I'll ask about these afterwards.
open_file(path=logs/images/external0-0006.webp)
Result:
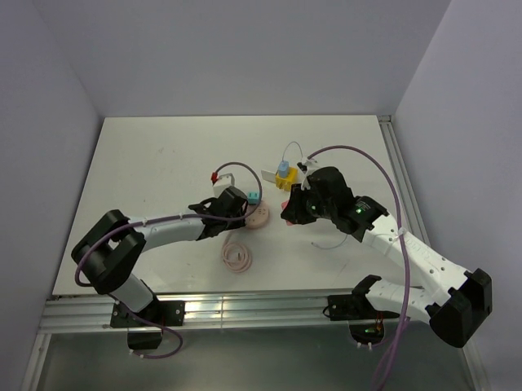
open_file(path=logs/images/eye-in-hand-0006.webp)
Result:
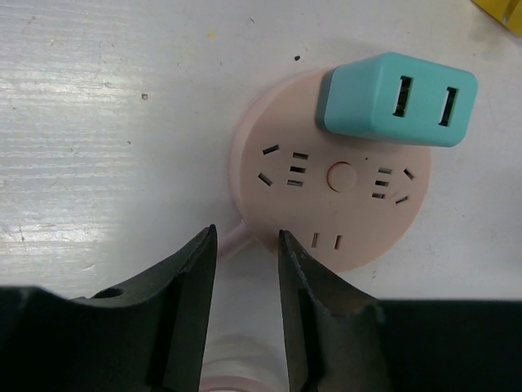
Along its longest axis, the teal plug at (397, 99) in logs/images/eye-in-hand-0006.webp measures 5.7 centimeters.
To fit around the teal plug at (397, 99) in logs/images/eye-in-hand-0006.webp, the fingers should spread 2.7 centimeters.
